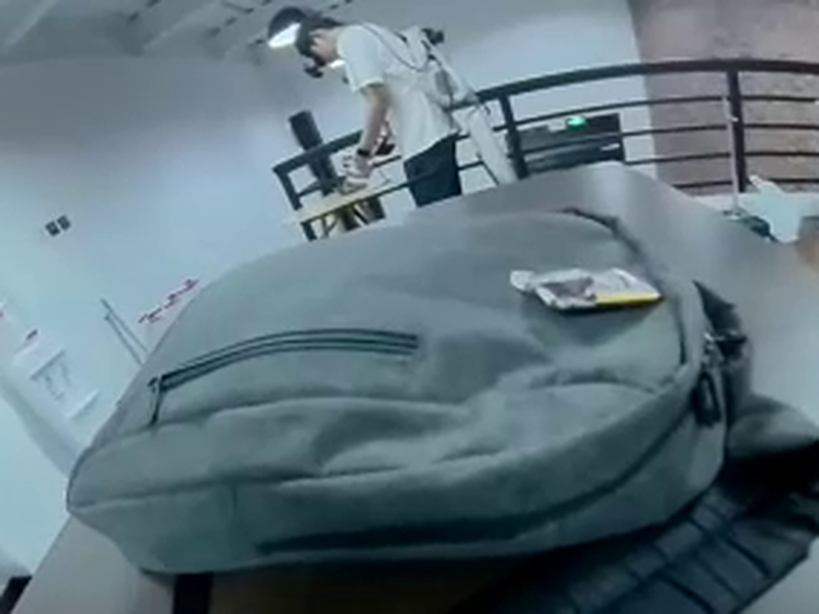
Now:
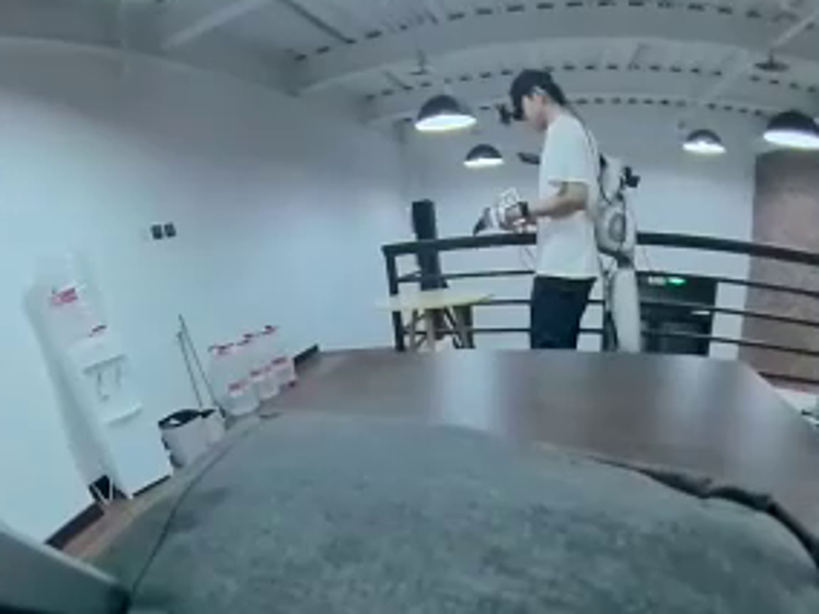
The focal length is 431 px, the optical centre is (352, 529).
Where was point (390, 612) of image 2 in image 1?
[306, 297]
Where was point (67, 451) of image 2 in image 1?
[42, 455]
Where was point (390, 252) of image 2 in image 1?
[282, 171]
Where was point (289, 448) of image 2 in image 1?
[232, 278]
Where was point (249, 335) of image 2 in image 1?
[173, 296]
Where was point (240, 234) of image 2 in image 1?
[133, 202]
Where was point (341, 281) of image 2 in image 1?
[245, 213]
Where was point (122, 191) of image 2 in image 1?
[8, 201]
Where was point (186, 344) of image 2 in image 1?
[116, 323]
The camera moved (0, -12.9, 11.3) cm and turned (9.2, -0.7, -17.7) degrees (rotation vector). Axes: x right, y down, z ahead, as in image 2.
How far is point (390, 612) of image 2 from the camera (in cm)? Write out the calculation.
Same point in image 1: (306, 297)
Lens distortion: too large to triangulate
Depth by eye ≈ 14.8 cm
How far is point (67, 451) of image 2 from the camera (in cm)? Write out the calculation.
Same point in image 1: (42, 455)
Lens distortion: too large to triangulate
Depth by eye ≈ 204.5 cm
